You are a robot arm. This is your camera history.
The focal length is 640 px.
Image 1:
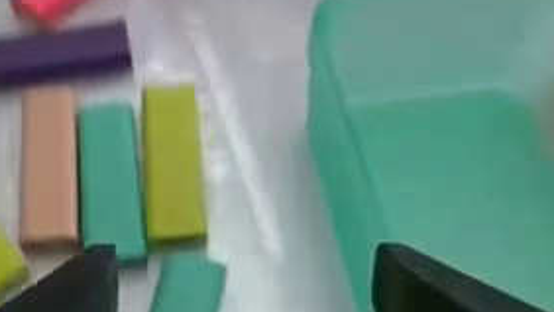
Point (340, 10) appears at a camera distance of 26 centimeters.
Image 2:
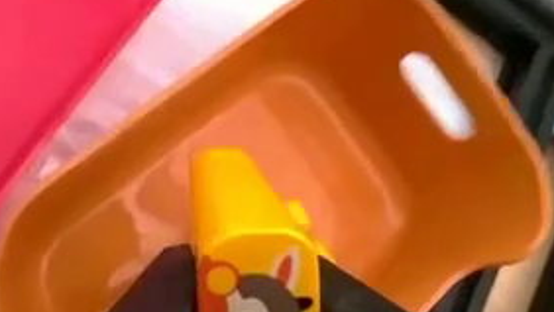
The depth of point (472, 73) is 21 centimeters.
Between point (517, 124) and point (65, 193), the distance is 14 centimeters.
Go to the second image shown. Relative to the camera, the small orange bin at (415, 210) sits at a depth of 25 centimeters.
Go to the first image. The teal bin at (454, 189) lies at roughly 30 centimeters from the camera.
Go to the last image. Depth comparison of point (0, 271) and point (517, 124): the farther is point (517, 124).
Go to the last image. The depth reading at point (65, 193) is 18 centimeters.
